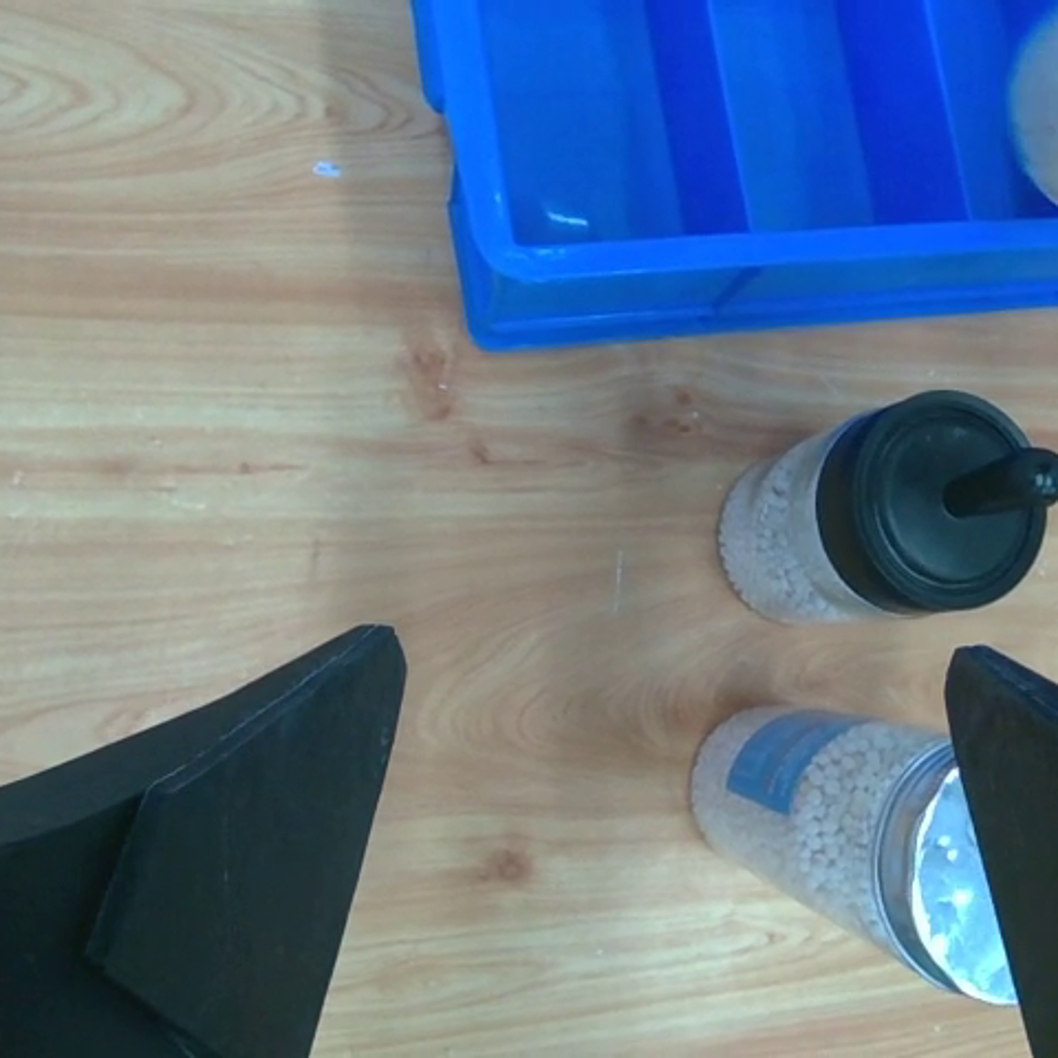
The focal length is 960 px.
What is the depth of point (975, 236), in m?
0.296
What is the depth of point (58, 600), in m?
0.290
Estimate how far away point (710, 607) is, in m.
0.351
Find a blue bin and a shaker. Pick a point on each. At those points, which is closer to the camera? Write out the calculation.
Blue bin: pixel (737, 170), depth ~ 30.5 cm
Shaker: pixel (887, 523), depth ~ 25.1 cm
Compare the depths: 25.1 < 30.5
Closer to the camera: shaker
